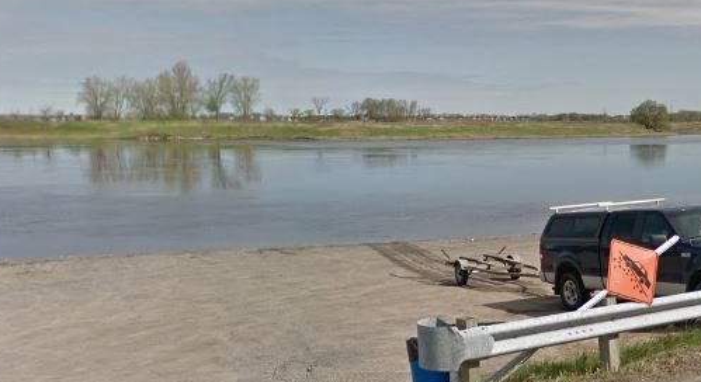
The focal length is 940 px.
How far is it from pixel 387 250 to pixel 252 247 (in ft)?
22.0

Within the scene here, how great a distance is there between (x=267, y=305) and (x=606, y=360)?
1079 cm

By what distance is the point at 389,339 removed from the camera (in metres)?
14.2

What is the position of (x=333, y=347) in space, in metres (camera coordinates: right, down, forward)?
(-0.22, 2.26, 13.58)

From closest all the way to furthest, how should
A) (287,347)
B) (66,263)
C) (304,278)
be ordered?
1. (287,347)
2. (304,278)
3. (66,263)

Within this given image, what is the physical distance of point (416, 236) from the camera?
3885 centimetres

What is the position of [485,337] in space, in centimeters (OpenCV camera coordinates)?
(119, 129, 816)

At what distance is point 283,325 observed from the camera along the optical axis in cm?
1601

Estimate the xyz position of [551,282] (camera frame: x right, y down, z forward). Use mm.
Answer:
(3801, 1742, 17511)

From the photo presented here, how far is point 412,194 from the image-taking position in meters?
63.5

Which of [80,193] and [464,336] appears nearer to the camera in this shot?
[464,336]

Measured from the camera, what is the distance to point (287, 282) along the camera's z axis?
23.1m

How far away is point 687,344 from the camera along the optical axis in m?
9.85

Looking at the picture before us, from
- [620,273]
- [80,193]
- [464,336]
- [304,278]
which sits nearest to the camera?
[464,336]

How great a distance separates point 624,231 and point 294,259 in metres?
16.0

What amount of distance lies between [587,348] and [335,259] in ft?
59.0

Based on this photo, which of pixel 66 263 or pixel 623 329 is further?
pixel 66 263

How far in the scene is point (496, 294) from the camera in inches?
795

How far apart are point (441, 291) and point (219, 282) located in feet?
20.1

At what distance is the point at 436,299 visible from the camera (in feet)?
62.7

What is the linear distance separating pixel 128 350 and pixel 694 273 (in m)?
8.28

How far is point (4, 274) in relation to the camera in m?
28.3

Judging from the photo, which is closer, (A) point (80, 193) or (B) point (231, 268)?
(B) point (231, 268)
